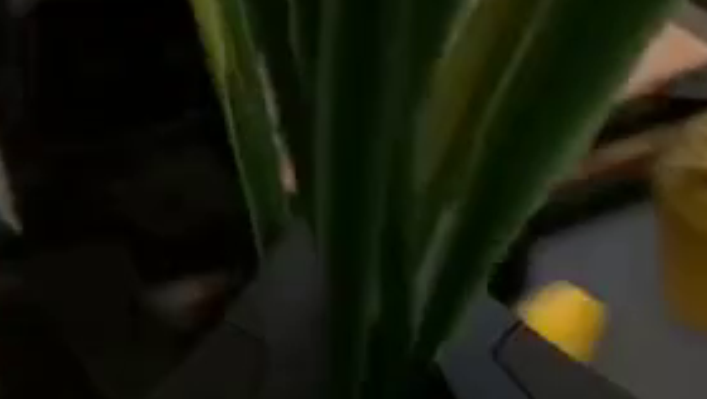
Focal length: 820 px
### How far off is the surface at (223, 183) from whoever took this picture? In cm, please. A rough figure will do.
Roughly 19 centimeters

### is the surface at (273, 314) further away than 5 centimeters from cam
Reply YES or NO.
YES

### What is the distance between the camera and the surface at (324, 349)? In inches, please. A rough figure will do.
Roughly 3 inches

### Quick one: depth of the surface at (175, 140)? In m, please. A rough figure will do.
Roughly 0.19 meters

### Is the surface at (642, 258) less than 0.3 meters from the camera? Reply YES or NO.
NO

